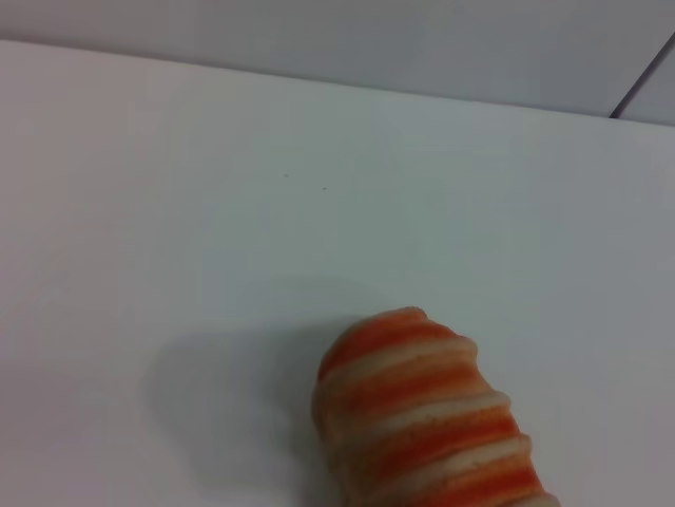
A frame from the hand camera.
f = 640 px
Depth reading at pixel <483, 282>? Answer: About 31.9 cm.
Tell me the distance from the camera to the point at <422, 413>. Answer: Approximately 20.5 cm.
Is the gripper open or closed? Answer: Can't tell, no gripper in view
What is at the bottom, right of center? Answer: It is a rounded, ridged object with orange and cream stripes, partly cut off by the photo's edge.
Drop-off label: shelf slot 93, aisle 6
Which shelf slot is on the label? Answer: The label says shelf slot 93.
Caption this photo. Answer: A ridged orange and cream object lies on a plain white surface.
